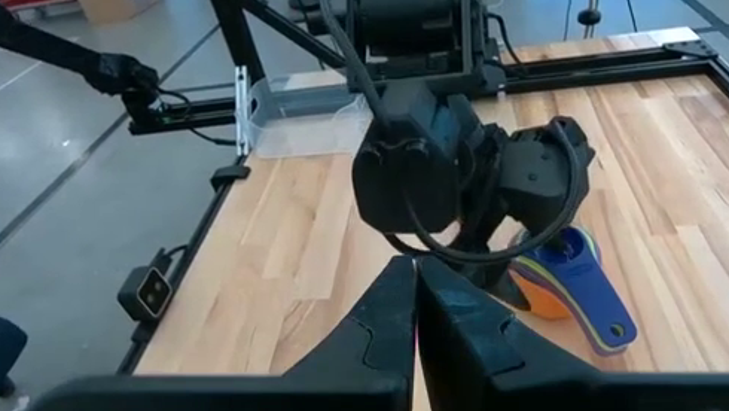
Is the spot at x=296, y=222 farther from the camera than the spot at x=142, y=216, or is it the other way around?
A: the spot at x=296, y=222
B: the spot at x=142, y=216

B

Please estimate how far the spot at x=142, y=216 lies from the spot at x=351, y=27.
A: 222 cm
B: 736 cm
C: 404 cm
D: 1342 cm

A

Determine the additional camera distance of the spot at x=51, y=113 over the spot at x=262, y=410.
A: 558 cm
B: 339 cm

B

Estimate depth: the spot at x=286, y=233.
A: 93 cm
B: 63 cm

B

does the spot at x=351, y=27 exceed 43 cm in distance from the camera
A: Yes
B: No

B

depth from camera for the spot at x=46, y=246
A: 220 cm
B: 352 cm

A

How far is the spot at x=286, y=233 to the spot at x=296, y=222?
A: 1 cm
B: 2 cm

B

